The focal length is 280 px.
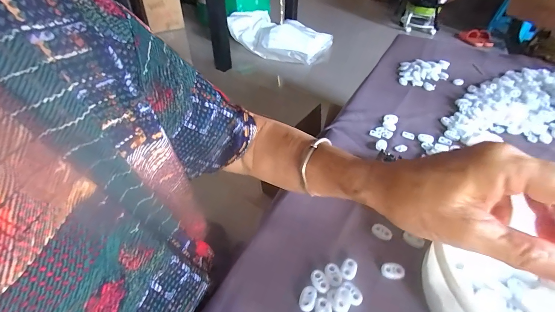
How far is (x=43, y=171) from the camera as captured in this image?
0.153m

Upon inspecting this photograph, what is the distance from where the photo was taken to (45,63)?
15.3 cm

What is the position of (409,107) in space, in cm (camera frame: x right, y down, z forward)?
(24.2, -8.9, 50.2)

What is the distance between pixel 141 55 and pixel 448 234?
0.233 meters

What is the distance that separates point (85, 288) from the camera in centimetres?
16.6

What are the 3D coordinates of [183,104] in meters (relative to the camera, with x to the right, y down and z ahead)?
(-0.077, -0.043, 0.228)

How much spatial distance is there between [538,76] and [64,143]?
2.539 ft

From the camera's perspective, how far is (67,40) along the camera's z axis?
16.0cm

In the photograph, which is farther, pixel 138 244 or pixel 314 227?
pixel 314 227

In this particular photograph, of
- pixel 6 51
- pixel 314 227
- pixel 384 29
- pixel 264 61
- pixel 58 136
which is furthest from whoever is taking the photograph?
pixel 384 29

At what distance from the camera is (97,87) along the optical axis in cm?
17.9

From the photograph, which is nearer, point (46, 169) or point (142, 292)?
point (46, 169)

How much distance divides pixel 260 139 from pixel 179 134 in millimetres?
87

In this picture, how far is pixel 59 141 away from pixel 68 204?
0.125 feet

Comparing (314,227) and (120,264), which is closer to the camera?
(120,264)

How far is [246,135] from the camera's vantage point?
29.1 centimetres

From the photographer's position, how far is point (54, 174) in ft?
0.514

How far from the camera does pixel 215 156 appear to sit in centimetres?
28.3

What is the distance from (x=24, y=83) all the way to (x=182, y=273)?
174 mm

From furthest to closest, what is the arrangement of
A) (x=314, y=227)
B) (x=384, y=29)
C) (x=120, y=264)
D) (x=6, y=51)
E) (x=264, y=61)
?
(x=384, y=29)
(x=264, y=61)
(x=314, y=227)
(x=120, y=264)
(x=6, y=51)

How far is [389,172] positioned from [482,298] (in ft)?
0.500

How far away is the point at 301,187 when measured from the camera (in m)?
0.275

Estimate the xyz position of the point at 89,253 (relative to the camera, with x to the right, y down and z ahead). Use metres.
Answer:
(-0.115, 0.059, 0.169)
